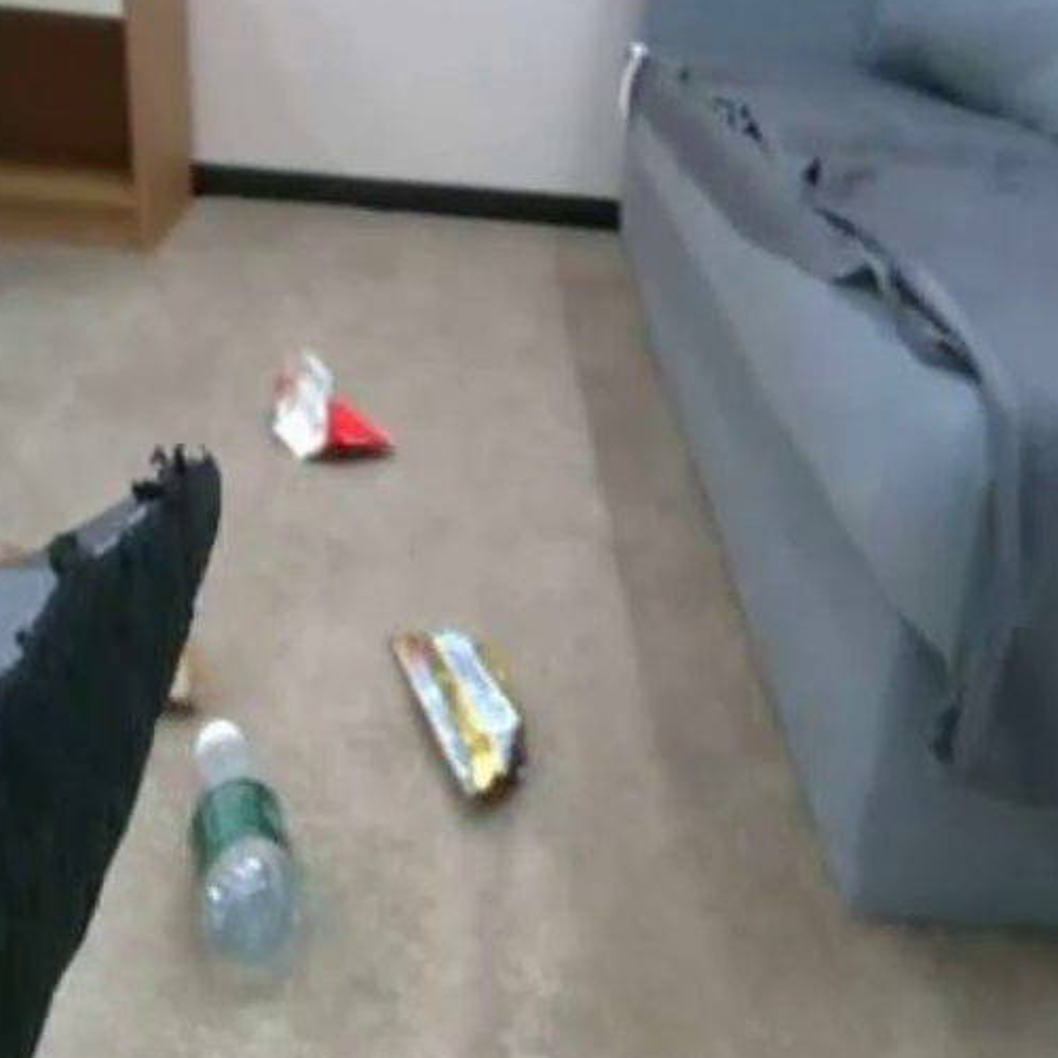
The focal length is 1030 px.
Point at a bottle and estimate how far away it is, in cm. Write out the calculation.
Location: (246, 871)
Edges: (230, 724), (256, 961)
Apparent size = sqrt((256 - 230)**2 + (961 - 724)**2) = 238 px
Real size ~ 14.9 cm
Depth = focal length * real size / apparent size = 1030 * 14.9 / 238 = 64.5 cm
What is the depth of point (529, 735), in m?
0.820
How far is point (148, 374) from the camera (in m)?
1.292
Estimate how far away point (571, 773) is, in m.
0.790
